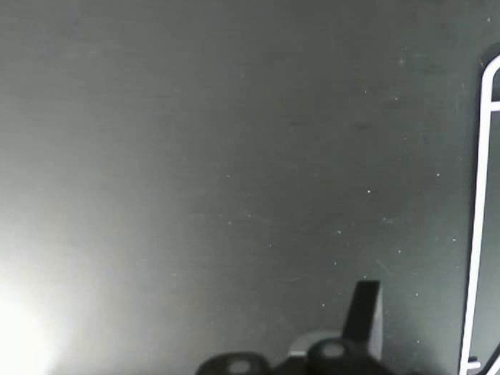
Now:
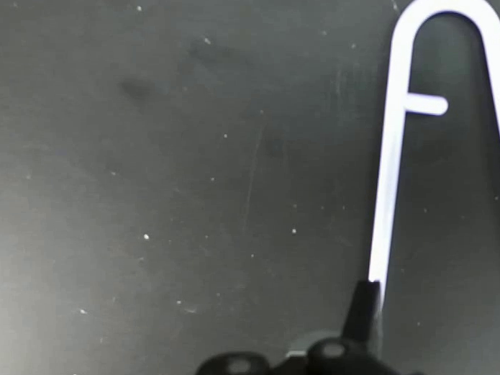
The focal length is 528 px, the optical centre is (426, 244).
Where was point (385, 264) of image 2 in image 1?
[485, 182]
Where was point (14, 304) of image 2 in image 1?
[310, 237]
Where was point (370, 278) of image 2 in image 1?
[478, 190]
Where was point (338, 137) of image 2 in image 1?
[458, 128]
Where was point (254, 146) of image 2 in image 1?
[419, 141]
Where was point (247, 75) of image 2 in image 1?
[415, 110]
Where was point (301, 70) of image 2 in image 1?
[439, 102]
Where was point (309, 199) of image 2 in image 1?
[446, 160]
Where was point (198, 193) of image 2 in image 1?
[394, 168]
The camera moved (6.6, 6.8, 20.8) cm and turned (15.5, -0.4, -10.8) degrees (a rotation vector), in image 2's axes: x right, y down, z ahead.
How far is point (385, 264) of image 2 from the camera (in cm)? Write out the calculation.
In image 1: (485, 182)
Lens distortion: small
Corrected for the turn = (485, 182) rotated by (-15.5, 0.4, 10.8) degrees = (486, 338)
Parallax in x = 486 − 385 = 101 px
Pixels from centre = 486 − 426 = 60 px
Depth = (focal length × move right − pixels from centre × move ahead) ÷ parallax = (528 × 6.6 − 60 × 20.8) ÷ 101 = (3484.8 − 1248) ÷ 101 = 2236.8 ÷ 101 = 22.1 cm
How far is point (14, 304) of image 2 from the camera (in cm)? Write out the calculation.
In image 1: (310, 237)
Lens distortion: small
Corrected for the turn = (310, 237) rotated by (-15.5, 0.4, 10.8) degrees = (300, 360)
Parallax in x = 300 − 14 = 286 px
Pixels from centre = 300 − 426 = -126 px
Depth = (focal length × move right − pixels from centre × move ahead) ÷ parallax = (528 × 6.6 − (-126) × 20.8) ÷ 286 = (3484.8 − (-2620.8)) ÷ 286 = 6105.6 ÷ 286 = 21.3 cm
